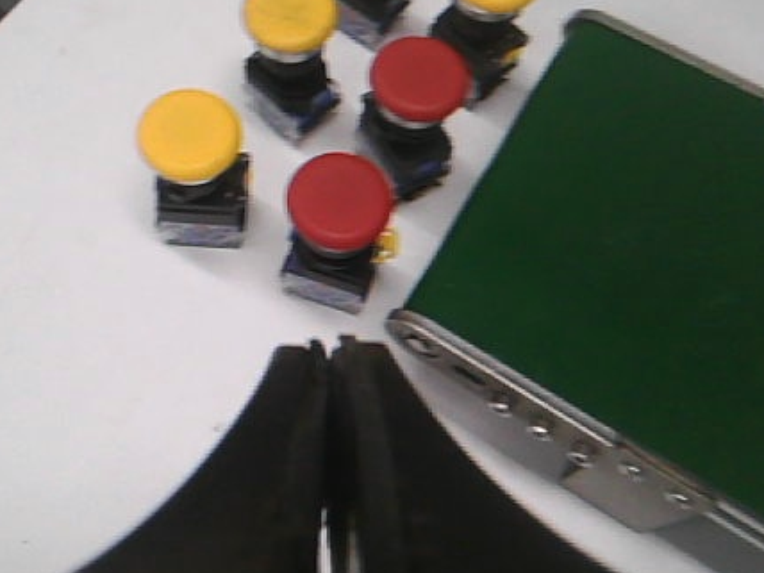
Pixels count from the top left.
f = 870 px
If I exchange the positions of the red button near (340,200) and the yellow button near (190,132), which way does the yellow button near (190,132) travel in this photo, right or left?
Answer: Right
Hit the yellow button near (190,132) from its left side, as seen in the image: would it move toward the picture's middle?
Answer: Yes
